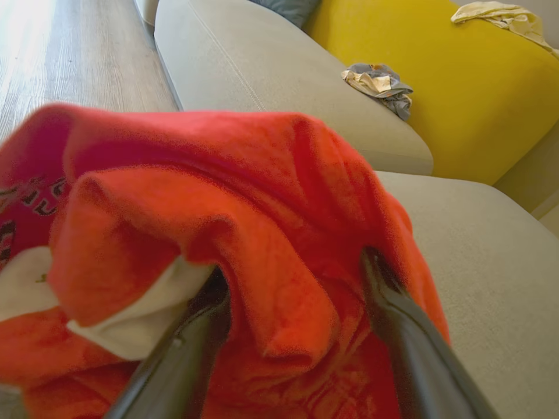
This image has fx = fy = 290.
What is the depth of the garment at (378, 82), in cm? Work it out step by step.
Actual size ~ 18.2 cm
Endpoints: (352, 65), (411, 103)
Size in pixels = sqrt((411 - 352)**2 + (103 - 65)**2) = 70 px
Distance from the camera = focal length * actual size / size in pixels = 290 * 18.2 / 70 = 75.4 cm
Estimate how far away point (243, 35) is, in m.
0.74
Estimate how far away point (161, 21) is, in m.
1.01
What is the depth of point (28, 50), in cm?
89.8
